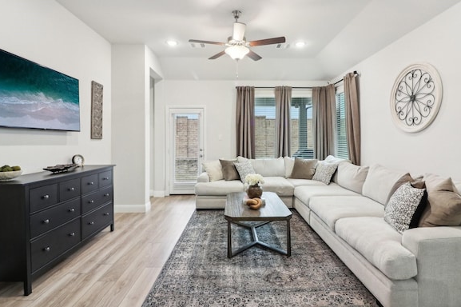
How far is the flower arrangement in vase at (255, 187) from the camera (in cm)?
308.6
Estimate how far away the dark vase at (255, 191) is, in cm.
308.6
